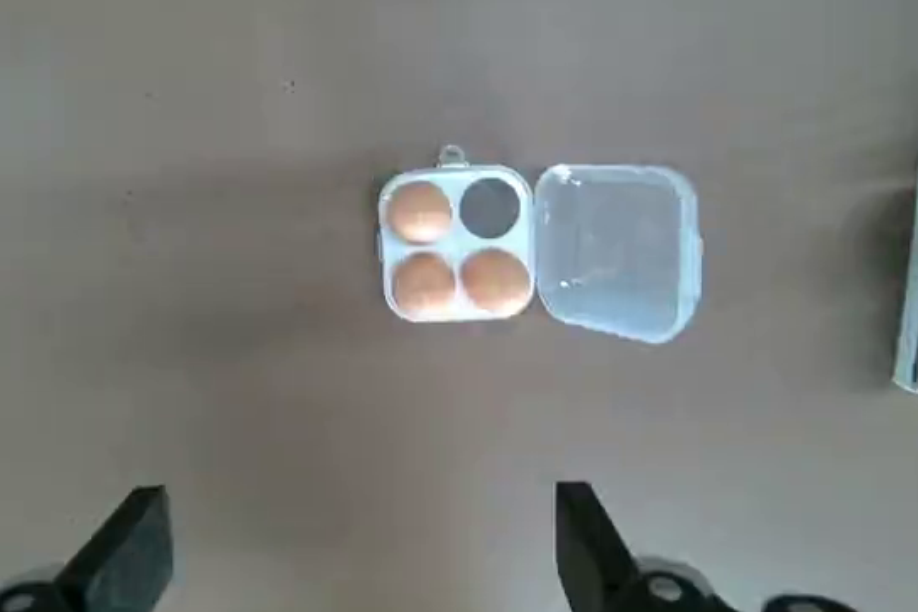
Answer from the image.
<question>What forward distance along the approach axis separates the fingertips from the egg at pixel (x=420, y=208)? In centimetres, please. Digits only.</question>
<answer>28.4</answer>
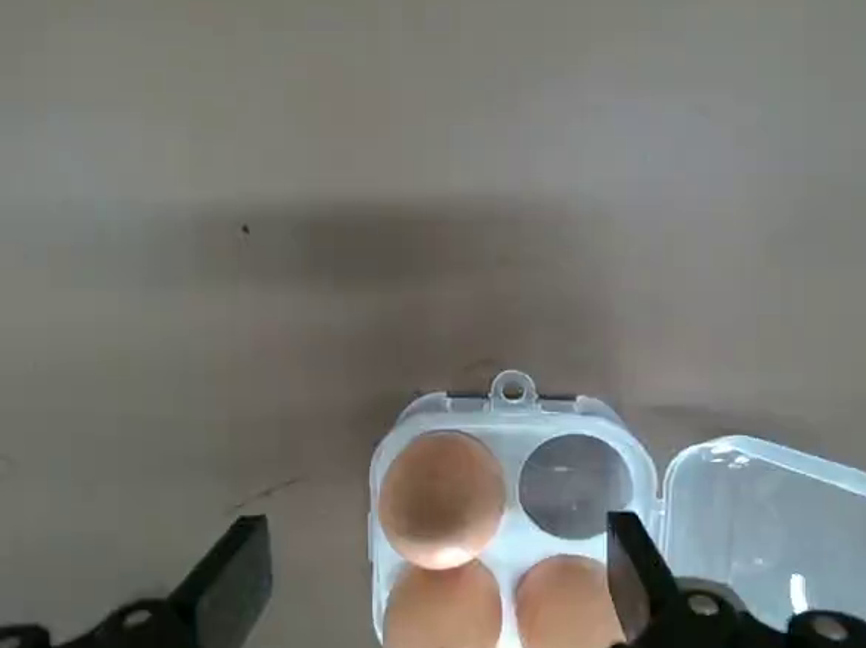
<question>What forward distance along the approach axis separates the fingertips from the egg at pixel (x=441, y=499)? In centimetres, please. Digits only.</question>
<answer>2.8</answer>
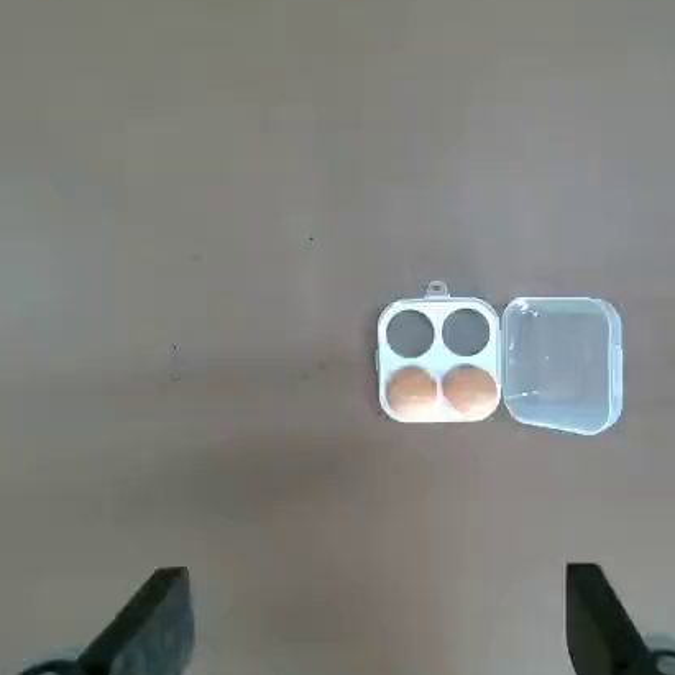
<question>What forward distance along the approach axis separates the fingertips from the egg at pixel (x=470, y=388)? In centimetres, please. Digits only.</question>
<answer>36.7</answer>
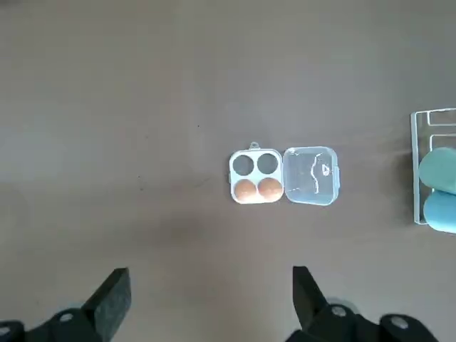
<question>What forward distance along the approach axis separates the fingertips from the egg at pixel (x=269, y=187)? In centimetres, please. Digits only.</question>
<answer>37.1</answer>
